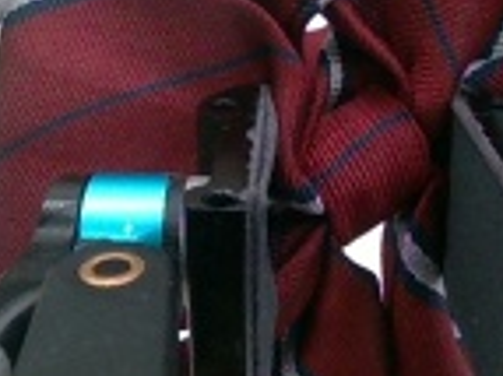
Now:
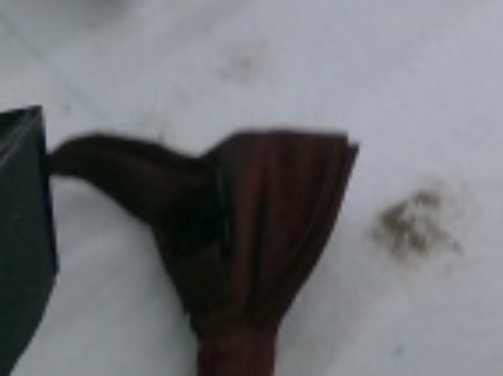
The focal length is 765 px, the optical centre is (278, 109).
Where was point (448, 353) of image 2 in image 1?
out of view
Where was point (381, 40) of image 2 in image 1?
out of view
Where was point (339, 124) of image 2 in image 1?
out of view
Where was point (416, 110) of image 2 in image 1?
out of view
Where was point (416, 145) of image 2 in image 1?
out of view
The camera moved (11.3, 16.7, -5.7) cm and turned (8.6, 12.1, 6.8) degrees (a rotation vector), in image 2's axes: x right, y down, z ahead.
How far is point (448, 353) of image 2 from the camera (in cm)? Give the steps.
Same point in image 1: out of view, so can't triangulate
Estimated depth: about 17.8 cm
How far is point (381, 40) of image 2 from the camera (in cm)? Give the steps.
Same point in image 1: out of view, so can't triangulate
Estimated depth: about 23.8 cm
